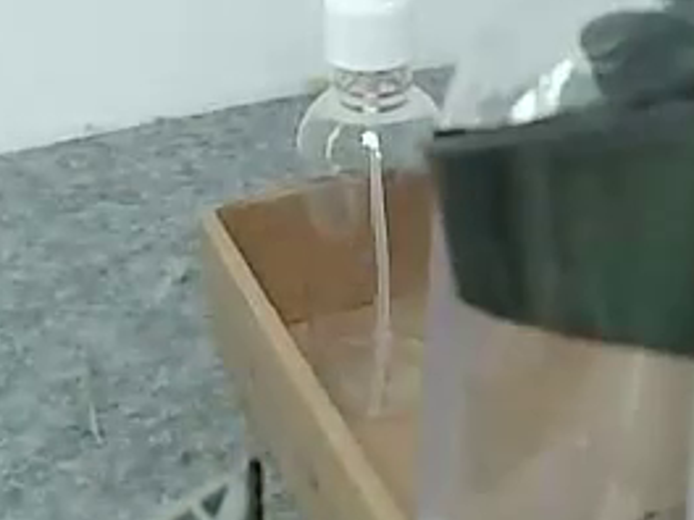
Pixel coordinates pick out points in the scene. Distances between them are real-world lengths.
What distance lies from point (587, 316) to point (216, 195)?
0.405 metres

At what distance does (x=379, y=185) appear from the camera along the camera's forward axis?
319mm

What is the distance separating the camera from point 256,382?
33.4 cm

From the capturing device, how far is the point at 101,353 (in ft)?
1.255

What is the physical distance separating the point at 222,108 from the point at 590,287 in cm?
47.3

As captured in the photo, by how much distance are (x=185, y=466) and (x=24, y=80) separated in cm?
21.5

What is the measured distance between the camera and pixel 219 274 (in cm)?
34.1

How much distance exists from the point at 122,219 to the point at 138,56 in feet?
0.278

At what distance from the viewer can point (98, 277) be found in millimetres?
417

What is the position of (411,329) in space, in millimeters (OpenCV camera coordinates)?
(20, 22, 370)

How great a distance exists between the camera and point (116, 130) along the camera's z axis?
0.511 metres

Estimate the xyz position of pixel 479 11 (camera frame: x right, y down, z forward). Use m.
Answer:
(0.062, -0.116, 0.554)

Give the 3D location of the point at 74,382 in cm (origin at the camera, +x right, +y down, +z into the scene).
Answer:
(-8.4, 3.8, 37.0)

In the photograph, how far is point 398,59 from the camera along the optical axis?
299mm

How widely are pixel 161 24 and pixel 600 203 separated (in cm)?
45.3

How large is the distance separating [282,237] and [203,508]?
0.251 m

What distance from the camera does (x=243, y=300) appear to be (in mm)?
320

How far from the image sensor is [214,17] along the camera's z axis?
50.3cm
